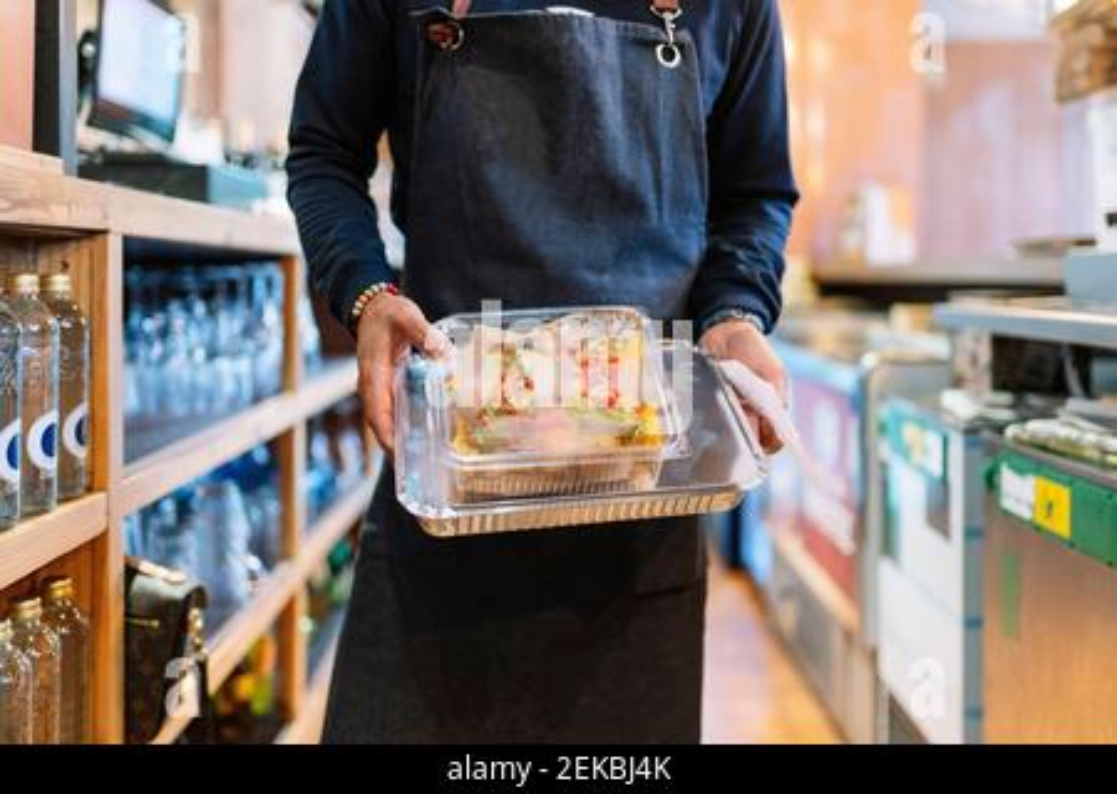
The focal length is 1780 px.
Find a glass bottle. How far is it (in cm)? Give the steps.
Pixel: (70, 385)
Opposite edges: (63, 274), (75, 497)
Span in pixels = √((75 - 63)² + (497 - 274)²) = 223 px
True span ≈ 25.4 cm
Depth = focal length × true span / span in pixels = 1780 × 25.4 / 223 = 202.7 cm
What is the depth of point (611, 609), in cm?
202.3
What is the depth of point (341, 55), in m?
1.947
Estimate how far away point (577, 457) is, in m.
1.797
